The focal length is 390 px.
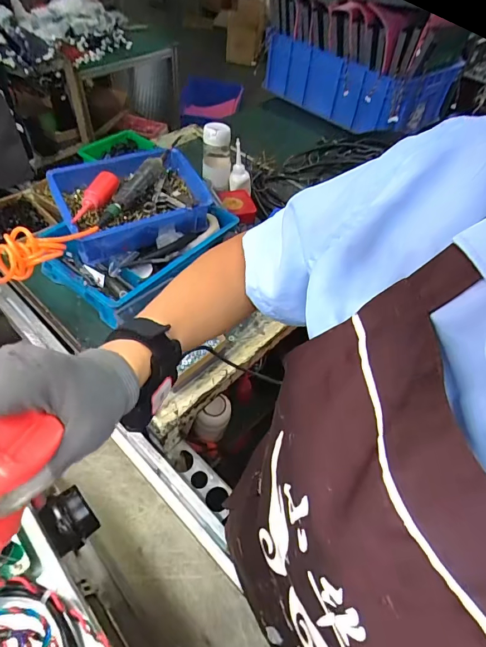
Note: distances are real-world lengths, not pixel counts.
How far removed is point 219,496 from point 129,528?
15.6 centimetres

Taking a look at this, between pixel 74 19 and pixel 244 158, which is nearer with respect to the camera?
pixel 244 158

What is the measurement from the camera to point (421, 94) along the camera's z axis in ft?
3.950

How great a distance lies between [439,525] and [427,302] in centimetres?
10.8

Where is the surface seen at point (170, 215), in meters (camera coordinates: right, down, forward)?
(-0.146, -0.219, 0.799)

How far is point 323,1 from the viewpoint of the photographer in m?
1.132

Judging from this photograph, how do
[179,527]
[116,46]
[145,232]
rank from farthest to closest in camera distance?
[116,46] → [145,232] → [179,527]

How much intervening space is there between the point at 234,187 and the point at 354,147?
46.0 cm

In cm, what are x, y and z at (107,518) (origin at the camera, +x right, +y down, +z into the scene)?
(-20.0, 28.9, 58.4)

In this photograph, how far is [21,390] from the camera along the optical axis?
217 mm

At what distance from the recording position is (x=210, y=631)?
51.1 cm

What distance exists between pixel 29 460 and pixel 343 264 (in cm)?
21.3

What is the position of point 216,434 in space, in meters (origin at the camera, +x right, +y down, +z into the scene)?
(-0.069, 0.290, 1.027)

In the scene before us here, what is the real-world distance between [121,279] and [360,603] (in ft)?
2.463

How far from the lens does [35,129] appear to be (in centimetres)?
190.3

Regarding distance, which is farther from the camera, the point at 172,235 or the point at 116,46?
the point at 116,46

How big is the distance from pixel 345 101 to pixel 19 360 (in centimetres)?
134.8

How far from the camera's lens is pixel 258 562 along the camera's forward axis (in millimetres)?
391

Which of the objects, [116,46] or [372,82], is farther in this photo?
[116,46]

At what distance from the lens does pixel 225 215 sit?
35.79 inches

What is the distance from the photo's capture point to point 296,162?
1.156 metres

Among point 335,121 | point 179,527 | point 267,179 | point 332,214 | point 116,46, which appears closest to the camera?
point 332,214

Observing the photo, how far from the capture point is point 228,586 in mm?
540
